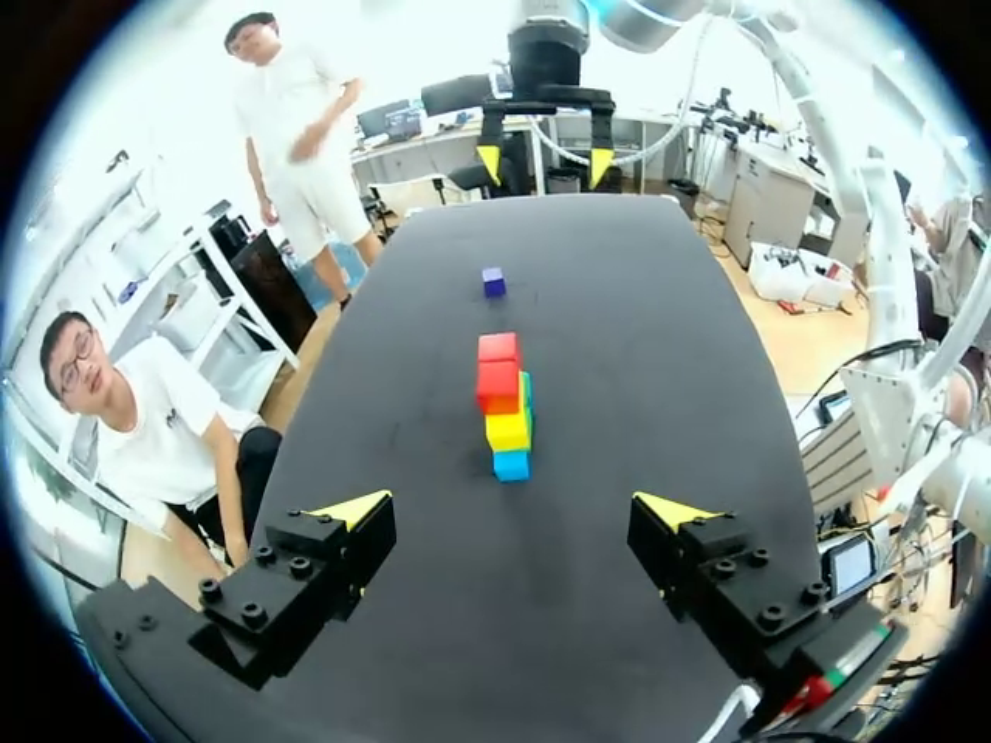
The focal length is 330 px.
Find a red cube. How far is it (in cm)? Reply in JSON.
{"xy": [497, 390], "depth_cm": 24.3}
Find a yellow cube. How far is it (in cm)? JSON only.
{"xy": [507, 432], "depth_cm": 25.6}
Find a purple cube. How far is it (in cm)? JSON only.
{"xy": [493, 279], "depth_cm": 47.2}
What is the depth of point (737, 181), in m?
1.406
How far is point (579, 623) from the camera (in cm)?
22.3
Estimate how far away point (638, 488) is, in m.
0.292
